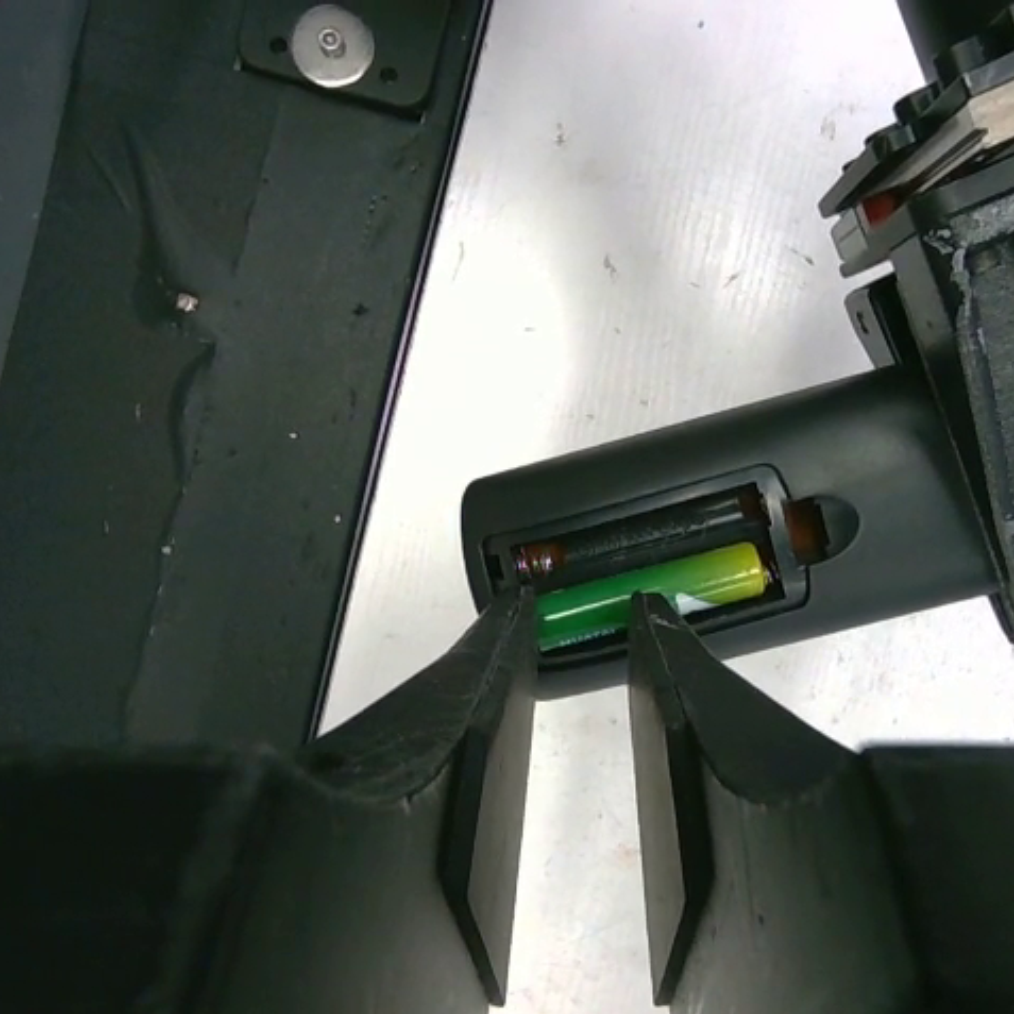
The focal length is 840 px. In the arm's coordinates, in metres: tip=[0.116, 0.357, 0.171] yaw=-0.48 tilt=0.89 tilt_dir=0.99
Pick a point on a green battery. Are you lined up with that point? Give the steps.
Green battery: pixel (725, 575)
Going straight down, the gripper lands at: (580, 612)
Gap right in the picture ≈ 0.026 m
Gap up in the picture ≈ 0.007 m
Picture right, in the arm's axes = (cos(yaw), sin(yaw)) = (cos(-0.48), sin(-0.48)) = (0.887, -0.462)
Picture up, in the arm's axes = (-sin(yaw), cos(yaw)) = (0.462, 0.887)
Move = gap right × picture right + gap up × picture up = 0.026 × (0.887, -0.462) + 0.007 × (0.462, 0.887) = (0.026, -0.006) m
Target = tip + move = (0.116, 0.357) + (0.026, -0.006) = (0.142, 0.351) m
Distance to move = √(0.026² + (-0.006)²) = 0.027 m
Lined up (within 0.02 m)? 0.027 ≥ 0.02, so no
